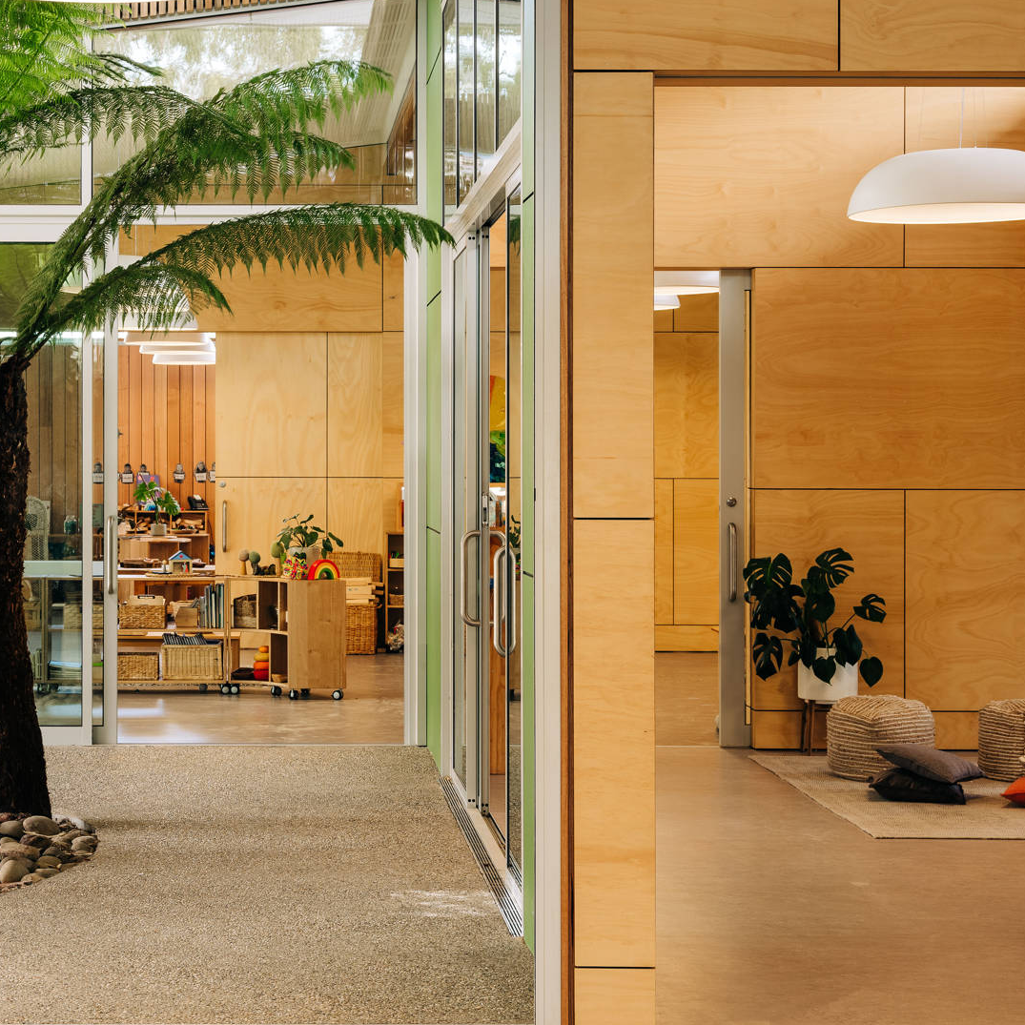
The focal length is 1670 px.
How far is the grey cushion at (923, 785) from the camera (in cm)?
626.6
